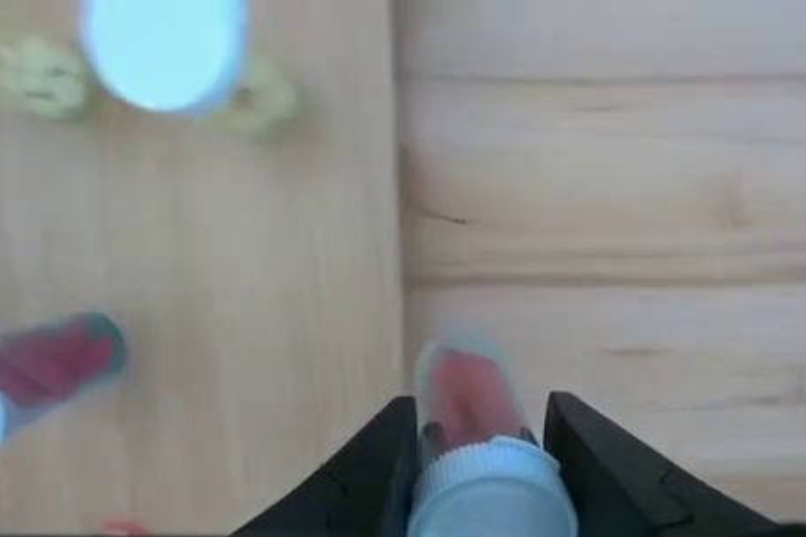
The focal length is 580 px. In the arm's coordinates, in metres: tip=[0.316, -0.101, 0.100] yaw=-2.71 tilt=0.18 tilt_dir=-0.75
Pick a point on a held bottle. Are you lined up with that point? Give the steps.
Held bottle: pixel (481, 479)
Going straight down, the gripper lands at: (472, 420)
Gap right in the picture ≈ 0.000 m
Gap up in the picture ≈ 0.003 m
Picture right, in the arm's axes = (cos(yaw), sin(yaw)) = (cos(-2.71), sin(-2.71)) = (-0.908, -0.418)
Picture up, in the arm's axes = (-sin(yaw), cos(yaw)) = (0.418, -0.908)
Move = gap right * picture right + gap up * picture up = 0.000 * (-0.908, -0.418) + 0.003 * (0.418, -0.908) = (0.001, -0.003) m
New position = tip + move = (0.316, -0.101) + (0.001, -0.003) = (0.317, -0.104) m
Length of the move = sqrt(0.001^2 + (-0.003)^2) = 0.003 m
Lined up (within 0.02 m)? 0.003 < 0.02, so yes
